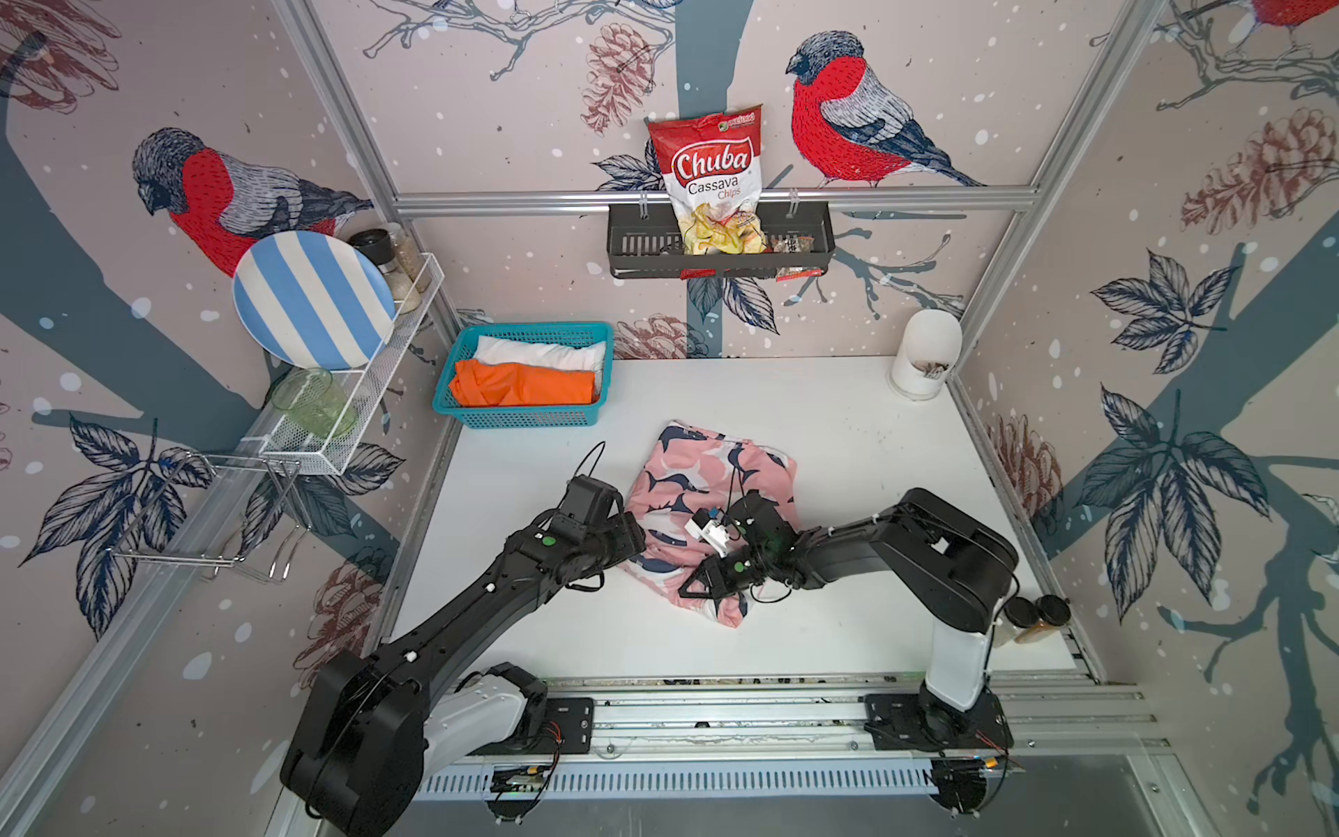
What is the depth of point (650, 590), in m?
0.874
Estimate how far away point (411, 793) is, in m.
0.436
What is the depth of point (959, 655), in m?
0.574
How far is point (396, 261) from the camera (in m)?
0.835
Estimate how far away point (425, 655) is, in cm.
45.0
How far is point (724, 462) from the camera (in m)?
1.042
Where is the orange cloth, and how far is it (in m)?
(473, 382), 1.081 m
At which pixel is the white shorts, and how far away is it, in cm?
(590, 359), 113.9 cm
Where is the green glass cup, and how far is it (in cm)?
(310, 396), 72.0 cm
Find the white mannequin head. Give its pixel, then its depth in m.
(932, 336), 1.100 m
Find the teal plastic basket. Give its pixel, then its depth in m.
(539, 374), 1.118 m
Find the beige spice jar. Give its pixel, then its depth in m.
(408, 254), 0.865 m
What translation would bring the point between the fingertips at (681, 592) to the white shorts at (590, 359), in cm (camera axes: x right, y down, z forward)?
-20.7, -42.1, 27.3
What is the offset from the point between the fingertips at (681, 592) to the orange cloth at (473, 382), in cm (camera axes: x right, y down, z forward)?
-44.6, -36.7, 21.5
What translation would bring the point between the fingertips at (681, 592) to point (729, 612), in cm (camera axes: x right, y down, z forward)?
7.9, 2.3, -2.5
